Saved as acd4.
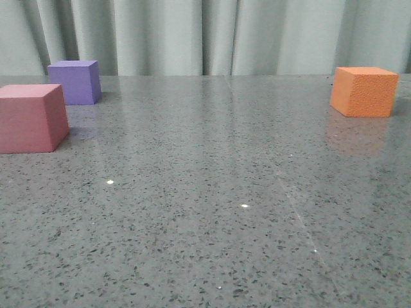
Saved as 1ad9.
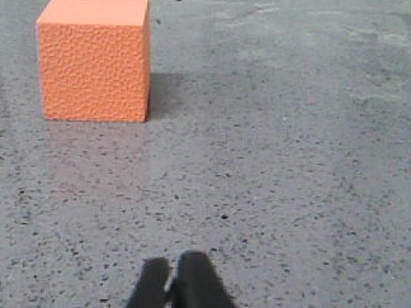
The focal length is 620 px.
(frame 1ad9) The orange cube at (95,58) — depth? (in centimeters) ~34.6 cm
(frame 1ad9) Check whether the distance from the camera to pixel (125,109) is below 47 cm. Yes
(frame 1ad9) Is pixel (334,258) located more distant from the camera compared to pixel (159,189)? No
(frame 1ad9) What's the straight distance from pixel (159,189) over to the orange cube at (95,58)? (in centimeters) ~9.2 cm
